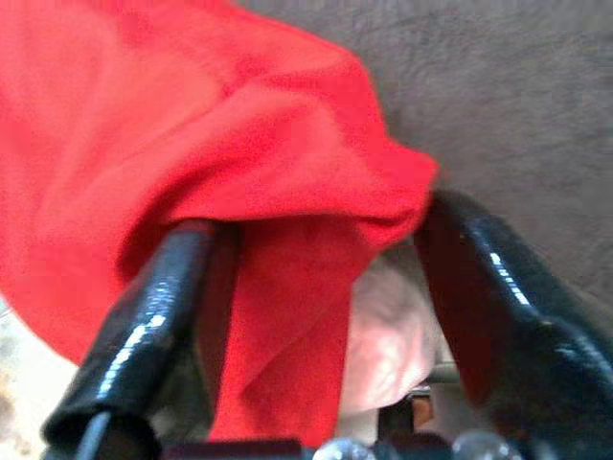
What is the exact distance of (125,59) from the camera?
0.109 meters

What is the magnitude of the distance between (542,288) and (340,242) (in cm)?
4.6

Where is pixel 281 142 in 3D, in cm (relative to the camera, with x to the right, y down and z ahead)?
(-0.5, -1.7, 8.2)

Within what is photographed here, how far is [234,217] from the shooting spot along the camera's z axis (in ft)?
0.251

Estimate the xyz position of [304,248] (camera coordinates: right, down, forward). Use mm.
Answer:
(0, 6, 95)

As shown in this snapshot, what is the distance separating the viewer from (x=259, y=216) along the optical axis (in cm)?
7.7

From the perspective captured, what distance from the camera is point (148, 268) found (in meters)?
0.065

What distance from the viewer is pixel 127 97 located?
0.344 feet

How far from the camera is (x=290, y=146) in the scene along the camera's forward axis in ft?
0.266

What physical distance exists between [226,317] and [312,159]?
3.6cm

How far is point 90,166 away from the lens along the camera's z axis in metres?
0.105

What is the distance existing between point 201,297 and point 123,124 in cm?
6.4

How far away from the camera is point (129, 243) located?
0.080 meters

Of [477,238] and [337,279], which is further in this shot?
[337,279]

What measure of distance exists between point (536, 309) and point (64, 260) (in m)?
0.100

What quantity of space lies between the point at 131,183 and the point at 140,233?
0.010 meters

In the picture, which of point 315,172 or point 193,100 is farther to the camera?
point 193,100

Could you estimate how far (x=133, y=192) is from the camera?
7.8cm

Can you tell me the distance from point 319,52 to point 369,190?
0.164ft

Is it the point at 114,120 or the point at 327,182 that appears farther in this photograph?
the point at 114,120

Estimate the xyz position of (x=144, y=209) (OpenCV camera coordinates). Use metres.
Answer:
(-0.032, -0.003, 0.077)
